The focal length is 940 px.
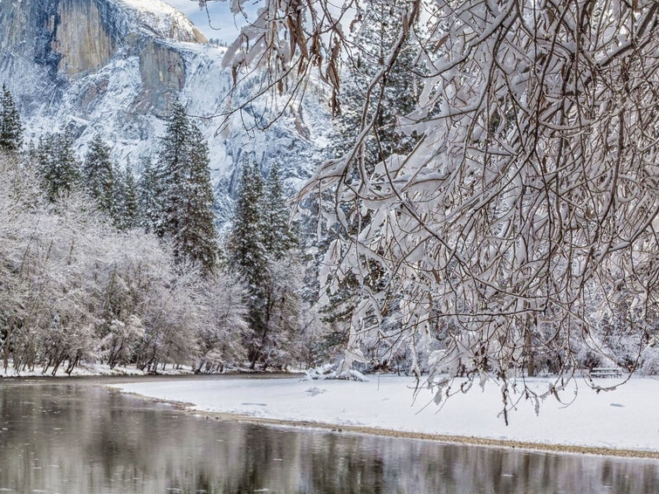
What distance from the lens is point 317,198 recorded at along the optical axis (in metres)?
3.10

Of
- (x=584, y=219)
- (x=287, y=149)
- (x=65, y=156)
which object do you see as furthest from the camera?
(x=287, y=149)

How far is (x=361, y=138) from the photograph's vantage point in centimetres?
228

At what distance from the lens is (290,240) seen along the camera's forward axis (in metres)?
51.1

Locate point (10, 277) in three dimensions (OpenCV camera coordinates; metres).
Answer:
(-15.66, 1.49, 44.91)

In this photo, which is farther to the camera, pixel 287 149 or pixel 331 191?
pixel 287 149

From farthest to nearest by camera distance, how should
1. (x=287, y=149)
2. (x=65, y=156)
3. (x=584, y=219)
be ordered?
1. (x=287, y=149)
2. (x=65, y=156)
3. (x=584, y=219)

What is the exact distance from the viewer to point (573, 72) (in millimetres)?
2371

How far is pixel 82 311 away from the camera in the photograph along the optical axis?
47909 millimetres

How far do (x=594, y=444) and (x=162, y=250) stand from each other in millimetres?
33130

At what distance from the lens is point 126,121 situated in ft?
9.50

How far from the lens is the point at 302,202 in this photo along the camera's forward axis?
3104 millimetres

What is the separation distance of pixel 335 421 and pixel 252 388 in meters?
10.4

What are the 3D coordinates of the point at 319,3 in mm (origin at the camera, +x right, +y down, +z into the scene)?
(-34, -635, 2560)

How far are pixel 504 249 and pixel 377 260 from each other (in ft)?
1.34

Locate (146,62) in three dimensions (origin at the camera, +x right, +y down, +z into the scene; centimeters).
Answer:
(-112, -111, 574)

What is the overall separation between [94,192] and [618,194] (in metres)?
54.9

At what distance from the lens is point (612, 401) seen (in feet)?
77.6

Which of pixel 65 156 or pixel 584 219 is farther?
pixel 65 156

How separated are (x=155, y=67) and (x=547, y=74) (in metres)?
2.36

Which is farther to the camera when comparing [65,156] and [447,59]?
[65,156]

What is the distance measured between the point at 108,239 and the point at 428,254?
158 ft

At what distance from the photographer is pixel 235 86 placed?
113 inches
